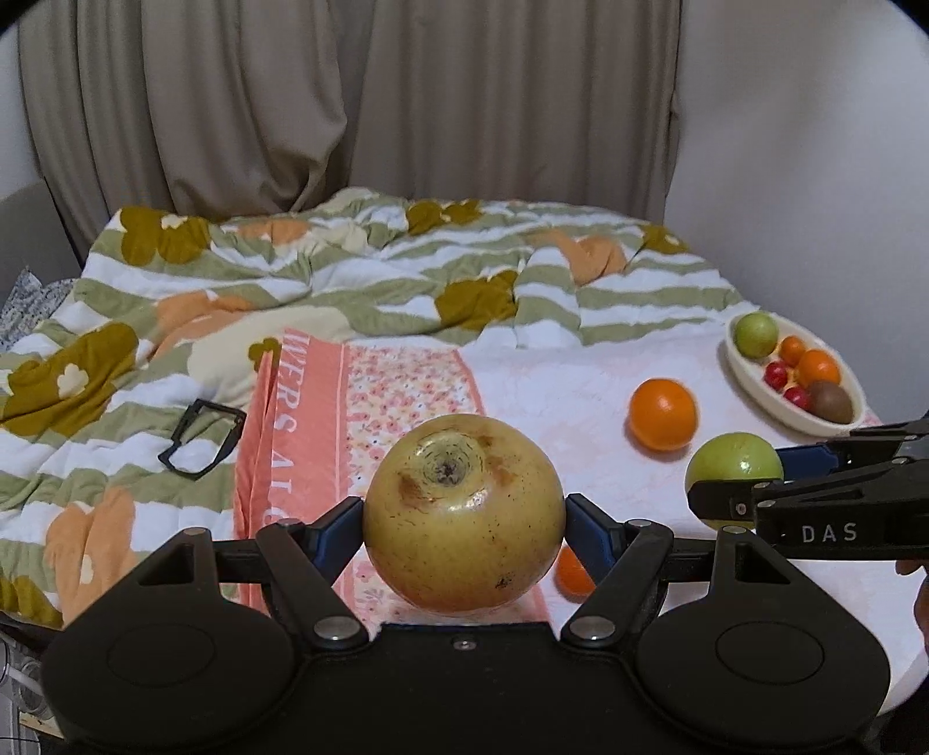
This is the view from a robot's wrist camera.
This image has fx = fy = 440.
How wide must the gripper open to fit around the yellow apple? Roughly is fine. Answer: 6 cm
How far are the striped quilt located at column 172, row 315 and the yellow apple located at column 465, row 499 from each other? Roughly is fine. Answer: 81 cm
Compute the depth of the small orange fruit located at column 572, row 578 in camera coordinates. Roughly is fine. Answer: 22 cm
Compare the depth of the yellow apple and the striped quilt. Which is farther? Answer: the striped quilt
